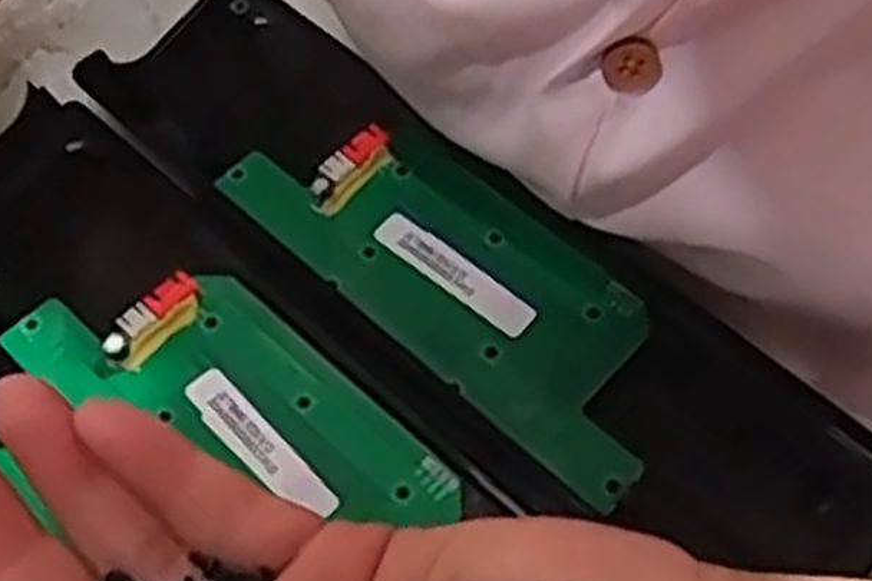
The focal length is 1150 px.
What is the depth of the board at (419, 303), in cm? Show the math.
Edge pixels: (252, 152), (638, 481)
Physical size: about 13.3 cm
Size in pixels = sqrt((638 - 252)^2 + (481 - 152)^2) = 507 px
Distance = focal length * physical size / size in pixels = 1150 * 13.3 / 507 = 30.2 cm
